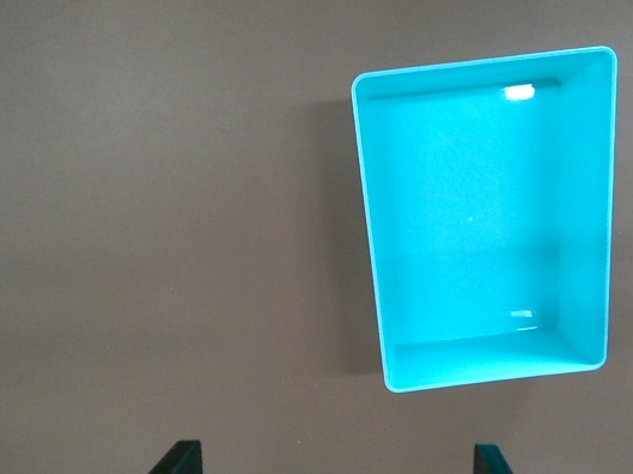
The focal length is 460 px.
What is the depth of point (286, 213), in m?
0.543
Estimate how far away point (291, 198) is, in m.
0.538
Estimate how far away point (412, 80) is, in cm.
45.7
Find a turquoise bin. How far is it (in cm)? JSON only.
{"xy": [487, 155], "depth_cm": 53.0}
